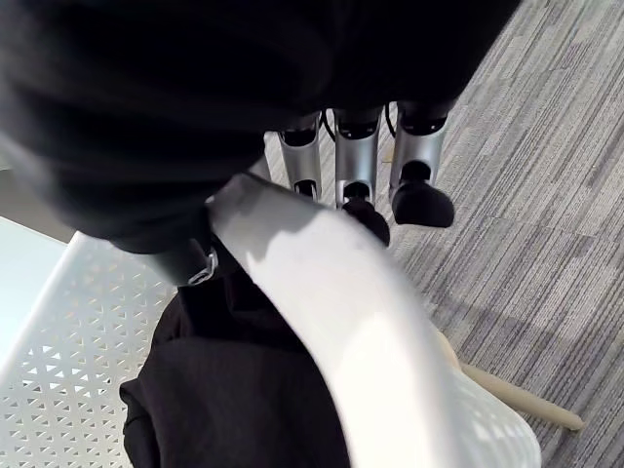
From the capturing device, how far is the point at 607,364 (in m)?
0.350

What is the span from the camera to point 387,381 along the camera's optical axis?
0.214 ft

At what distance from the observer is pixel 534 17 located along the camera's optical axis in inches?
24.88

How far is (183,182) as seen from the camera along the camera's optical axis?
0.070 metres

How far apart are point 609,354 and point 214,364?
0.465 metres

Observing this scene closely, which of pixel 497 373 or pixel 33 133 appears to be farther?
pixel 497 373

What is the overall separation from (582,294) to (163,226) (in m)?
0.512

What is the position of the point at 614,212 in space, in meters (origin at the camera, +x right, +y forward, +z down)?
(0.425, 0.408, -0.049)

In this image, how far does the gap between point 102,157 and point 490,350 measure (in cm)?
51.6

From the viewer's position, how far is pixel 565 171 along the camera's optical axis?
1.545 feet

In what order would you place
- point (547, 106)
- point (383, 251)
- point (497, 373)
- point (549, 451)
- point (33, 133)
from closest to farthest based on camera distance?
1. point (33, 133)
2. point (383, 251)
3. point (549, 451)
4. point (497, 373)
5. point (547, 106)

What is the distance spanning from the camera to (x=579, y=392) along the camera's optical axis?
35.7 centimetres

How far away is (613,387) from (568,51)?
22.55 inches

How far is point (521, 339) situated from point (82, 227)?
1.677 feet

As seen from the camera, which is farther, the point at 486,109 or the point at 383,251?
the point at 486,109

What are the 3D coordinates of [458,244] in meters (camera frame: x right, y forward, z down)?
(0.281, 0.538, -0.008)

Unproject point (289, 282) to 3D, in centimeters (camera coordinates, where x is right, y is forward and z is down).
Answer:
(-0.2, 8.5, 0.9)

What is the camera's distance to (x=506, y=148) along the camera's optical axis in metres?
0.552

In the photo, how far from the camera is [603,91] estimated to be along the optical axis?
480mm

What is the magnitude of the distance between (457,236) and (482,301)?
0.127 metres

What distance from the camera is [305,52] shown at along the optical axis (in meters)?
0.055

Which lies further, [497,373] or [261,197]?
[497,373]

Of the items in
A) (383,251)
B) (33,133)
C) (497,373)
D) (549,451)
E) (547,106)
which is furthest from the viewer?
(547,106)
